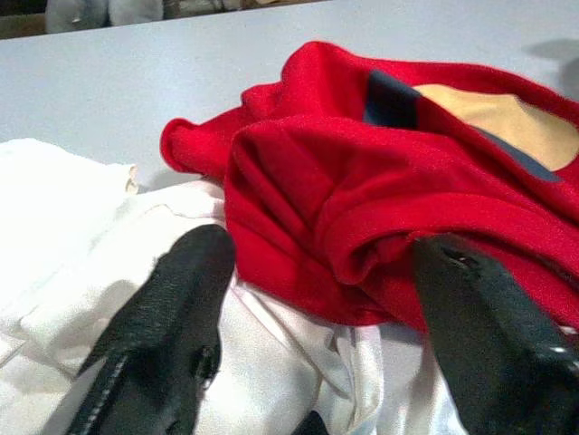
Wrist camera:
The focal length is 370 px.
Distance (pixel (129, 322), pixel (217, 164)) (mm) = 130
pixel (555, 213) depth estimate (mm) = 123
camera depth of pixel (129, 322) (mm) = 62
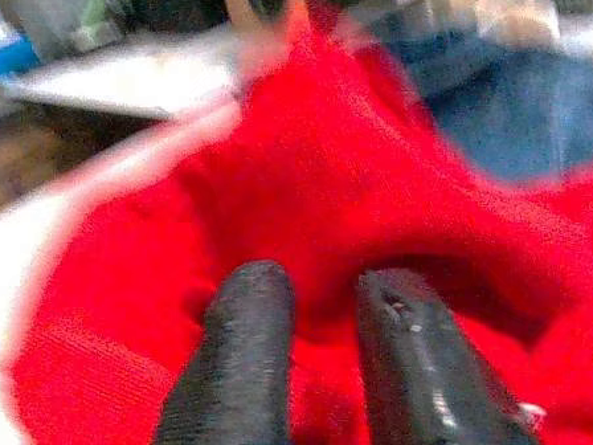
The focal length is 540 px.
Distance (pixel (270, 274), pixel (225, 387)) (mm) = 31
pixel (23, 92) depth estimate (mm) = 1019
camera depth of pixel (225, 387) (mm) = 61
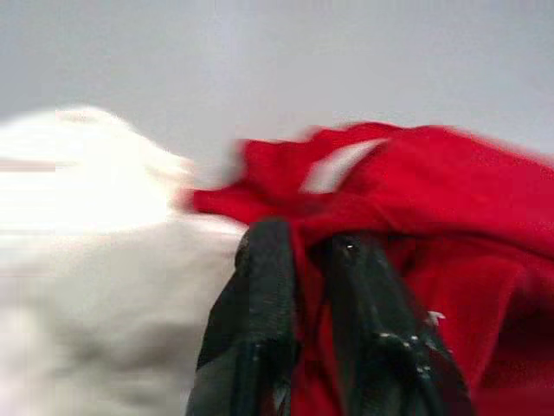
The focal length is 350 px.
Distance (pixel (238, 306), pixel (191, 172)) (mm) = 206
pixel (246, 169) depth estimate (mm) = 252
camera depth of pixel (446, 256) (mm) = 98
